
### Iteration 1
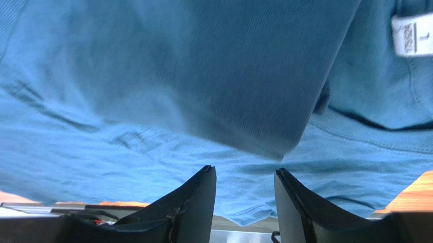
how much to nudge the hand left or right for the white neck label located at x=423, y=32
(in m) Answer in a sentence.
The lateral shift required before the jaws line up with the white neck label located at x=423, y=32 is 0.070m to the right.

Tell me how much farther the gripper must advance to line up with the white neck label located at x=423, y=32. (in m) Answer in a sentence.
To be level with the white neck label located at x=423, y=32, the gripper must still advance 0.012m.


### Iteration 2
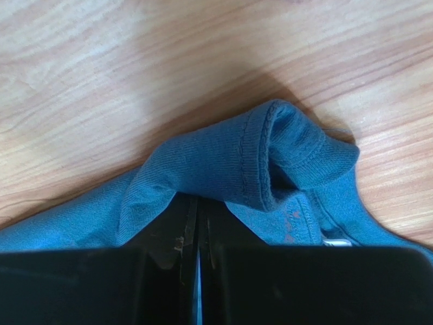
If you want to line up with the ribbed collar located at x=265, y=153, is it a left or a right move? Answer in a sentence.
The lateral correction needed for the ribbed collar located at x=265, y=153 is to the right.


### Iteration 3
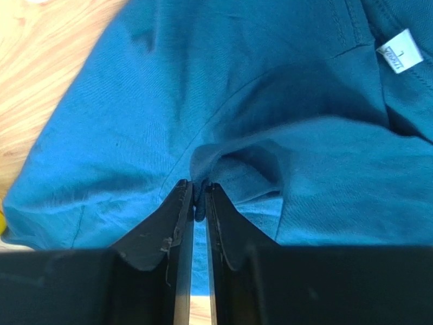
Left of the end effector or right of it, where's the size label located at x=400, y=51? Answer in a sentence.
The size label located at x=400, y=51 is positioned to the gripper's right.

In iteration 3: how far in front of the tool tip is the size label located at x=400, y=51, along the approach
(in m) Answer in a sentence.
The axial distance from the jaws to the size label located at x=400, y=51 is 0.039m.


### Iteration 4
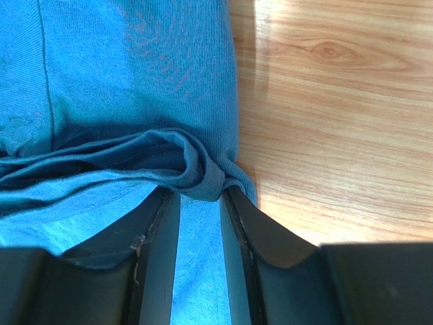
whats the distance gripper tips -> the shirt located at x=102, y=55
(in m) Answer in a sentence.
Distance from the claw tips to the shirt located at x=102, y=55 is estimated at 0.065m.

